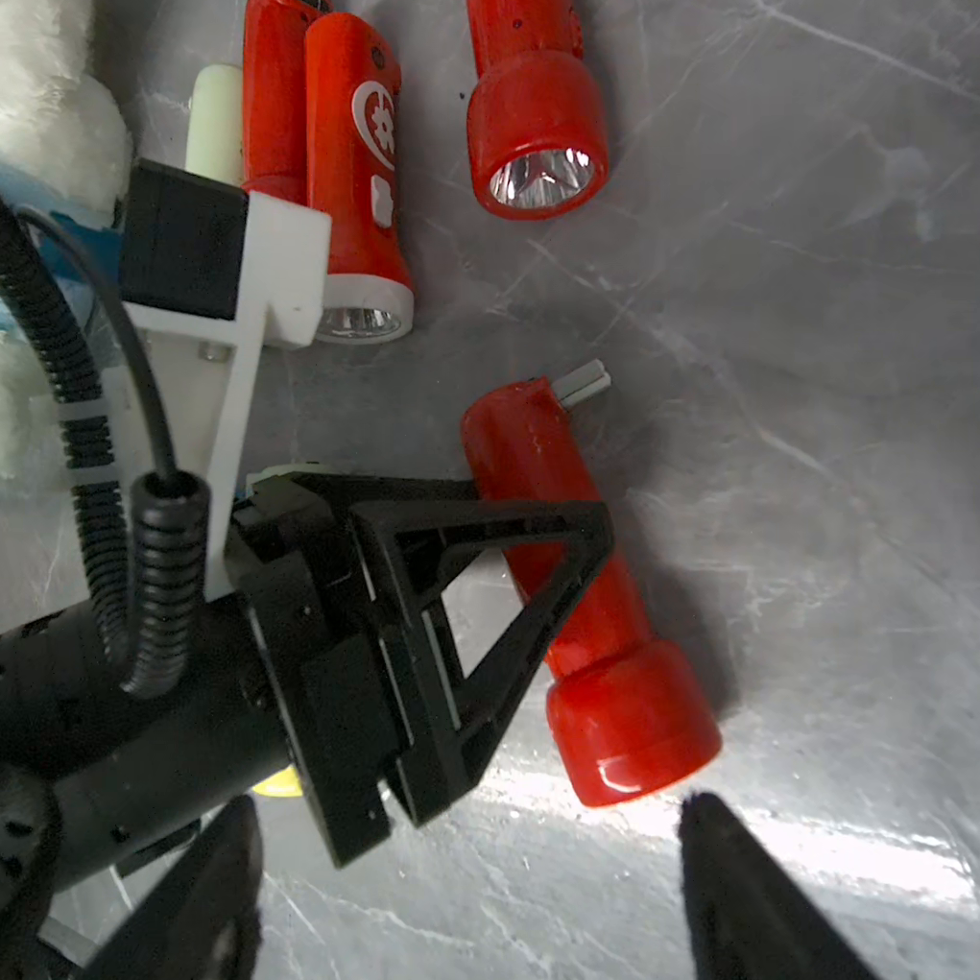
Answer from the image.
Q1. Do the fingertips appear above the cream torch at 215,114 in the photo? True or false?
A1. False.

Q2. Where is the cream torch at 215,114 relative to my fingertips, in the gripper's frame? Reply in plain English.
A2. In the gripper's own frame, the offset from the fingertips to the cream torch at 215,114 is 11.4 centimeters to the left, 8.9 centimeters up and 27.0 centimeters forward.

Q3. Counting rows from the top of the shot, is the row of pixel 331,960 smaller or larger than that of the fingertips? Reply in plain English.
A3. The row number is larger for pixel 331,960.

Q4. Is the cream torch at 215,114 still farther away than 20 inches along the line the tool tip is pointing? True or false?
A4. false

